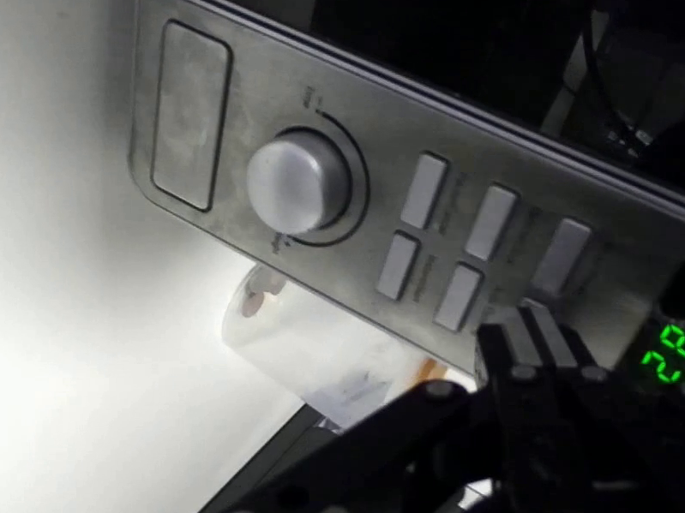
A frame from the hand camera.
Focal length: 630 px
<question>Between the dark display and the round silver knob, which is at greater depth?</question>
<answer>round silver knob</answer>
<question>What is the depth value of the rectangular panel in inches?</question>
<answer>9</answer>
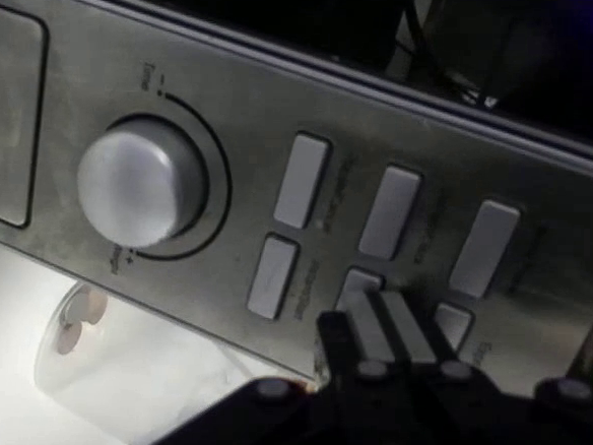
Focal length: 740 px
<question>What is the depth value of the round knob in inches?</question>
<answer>7</answer>
